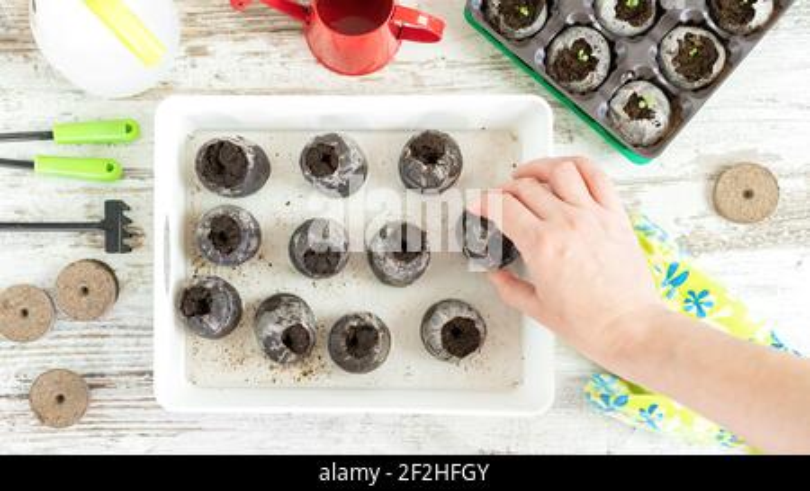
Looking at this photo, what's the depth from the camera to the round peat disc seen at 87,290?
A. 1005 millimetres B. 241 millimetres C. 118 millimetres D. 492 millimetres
A.
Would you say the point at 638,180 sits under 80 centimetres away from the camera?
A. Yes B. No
B.
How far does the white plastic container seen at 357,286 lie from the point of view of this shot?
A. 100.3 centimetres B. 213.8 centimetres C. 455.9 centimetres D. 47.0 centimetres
A.
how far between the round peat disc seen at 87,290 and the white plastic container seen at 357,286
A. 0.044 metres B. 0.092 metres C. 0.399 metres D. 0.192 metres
D.
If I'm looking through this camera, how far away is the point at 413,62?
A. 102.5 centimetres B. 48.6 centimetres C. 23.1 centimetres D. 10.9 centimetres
A.
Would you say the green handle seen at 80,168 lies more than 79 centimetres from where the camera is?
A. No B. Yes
B.
